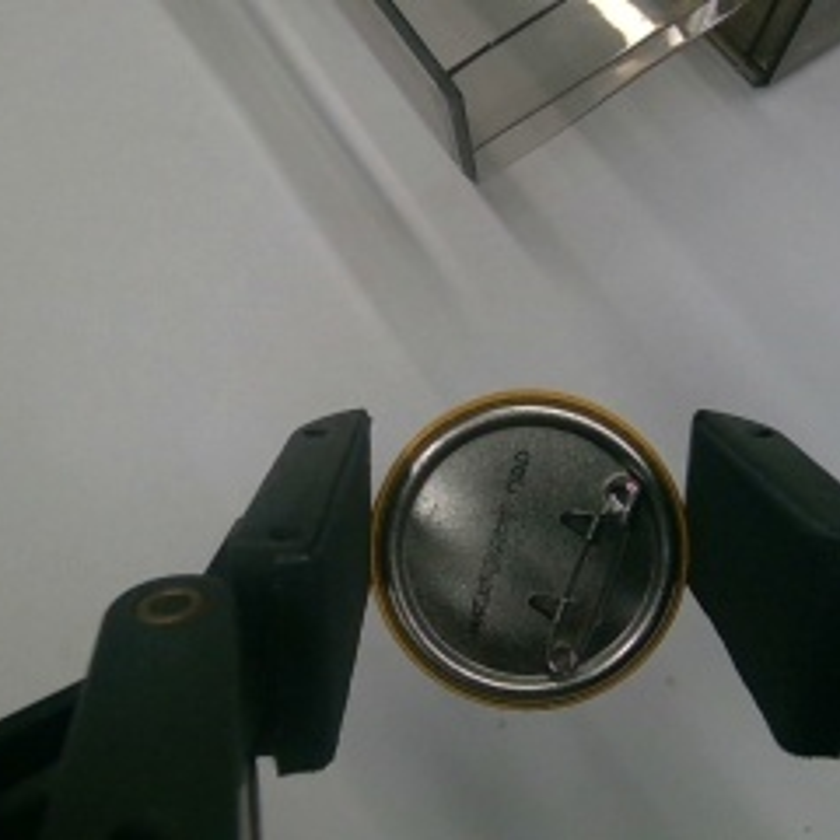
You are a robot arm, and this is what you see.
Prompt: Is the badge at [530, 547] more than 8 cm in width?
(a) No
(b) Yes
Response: (a)

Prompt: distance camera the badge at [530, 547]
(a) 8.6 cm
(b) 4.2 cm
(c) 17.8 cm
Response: (a)

